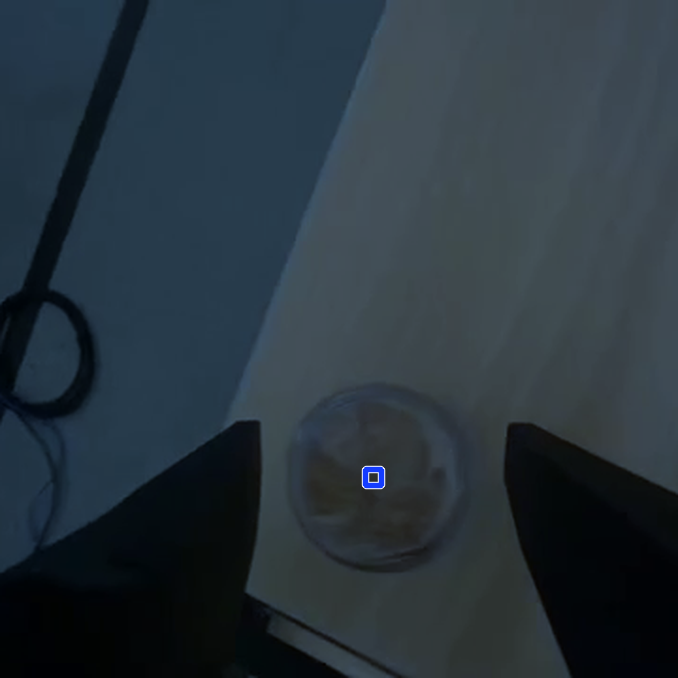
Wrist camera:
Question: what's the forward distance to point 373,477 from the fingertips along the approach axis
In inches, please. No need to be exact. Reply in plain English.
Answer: Approx. 2 inches.

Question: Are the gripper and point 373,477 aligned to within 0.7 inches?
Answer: No

